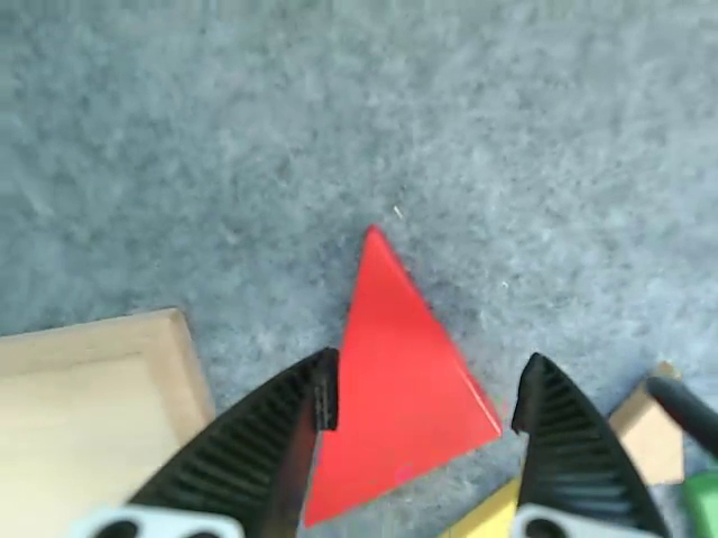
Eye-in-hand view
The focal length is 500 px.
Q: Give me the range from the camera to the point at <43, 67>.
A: 132 millimeters
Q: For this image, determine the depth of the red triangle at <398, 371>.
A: 140 millimeters
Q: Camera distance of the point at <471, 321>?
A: 141 millimeters
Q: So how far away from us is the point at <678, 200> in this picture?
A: 127 millimeters
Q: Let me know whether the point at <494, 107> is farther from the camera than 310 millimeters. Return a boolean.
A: false
